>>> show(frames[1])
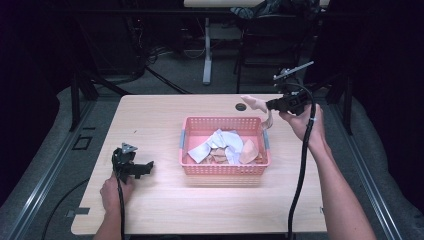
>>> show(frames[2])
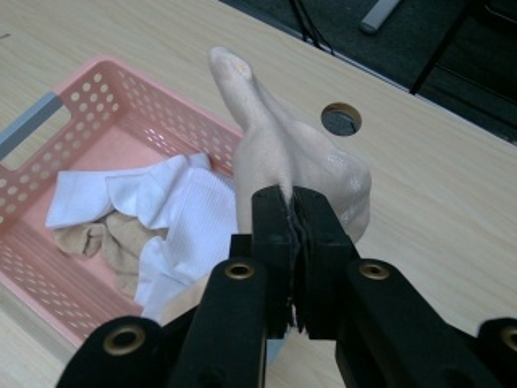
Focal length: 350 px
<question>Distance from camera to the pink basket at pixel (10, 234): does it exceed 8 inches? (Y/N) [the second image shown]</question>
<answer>Y</answer>
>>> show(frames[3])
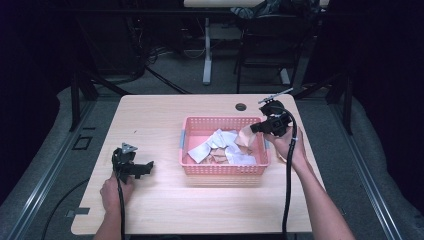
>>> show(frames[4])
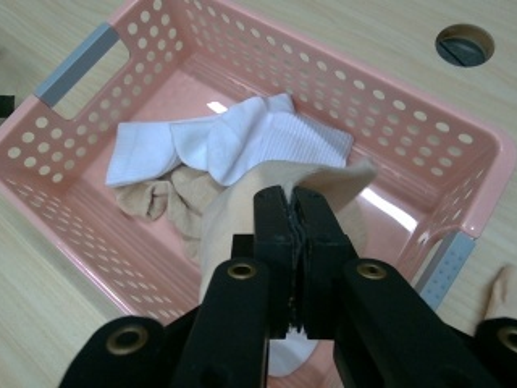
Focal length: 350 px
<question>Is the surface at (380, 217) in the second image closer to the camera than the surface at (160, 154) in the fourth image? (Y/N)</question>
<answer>N</answer>
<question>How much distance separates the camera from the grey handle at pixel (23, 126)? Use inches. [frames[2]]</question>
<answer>~12 inches</answer>
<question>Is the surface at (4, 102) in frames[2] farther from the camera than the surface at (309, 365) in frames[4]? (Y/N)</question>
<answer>Y</answer>
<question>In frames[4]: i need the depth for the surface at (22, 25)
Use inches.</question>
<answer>~16 inches</answer>
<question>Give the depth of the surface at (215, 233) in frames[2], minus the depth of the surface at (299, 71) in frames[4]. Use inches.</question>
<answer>3 inches</answer>
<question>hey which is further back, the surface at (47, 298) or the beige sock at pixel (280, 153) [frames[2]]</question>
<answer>The surface at (47, 298)</answer>
